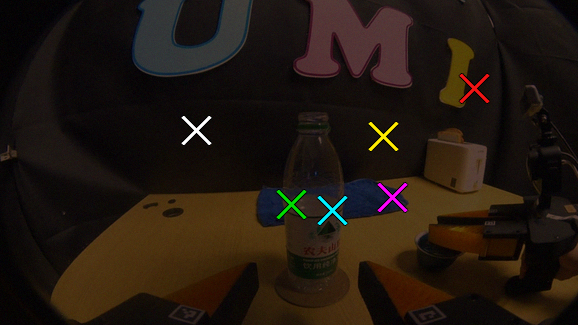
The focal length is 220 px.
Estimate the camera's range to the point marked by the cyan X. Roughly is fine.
around 7 in
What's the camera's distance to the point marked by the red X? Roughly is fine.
around 22 in
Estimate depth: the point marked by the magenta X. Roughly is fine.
around 19 in
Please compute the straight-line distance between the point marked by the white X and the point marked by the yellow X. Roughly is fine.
around 20 in
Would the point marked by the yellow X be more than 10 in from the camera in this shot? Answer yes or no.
yes
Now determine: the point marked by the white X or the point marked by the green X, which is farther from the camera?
the point marked by the white X
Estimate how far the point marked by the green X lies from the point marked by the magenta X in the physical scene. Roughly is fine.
around 15 in
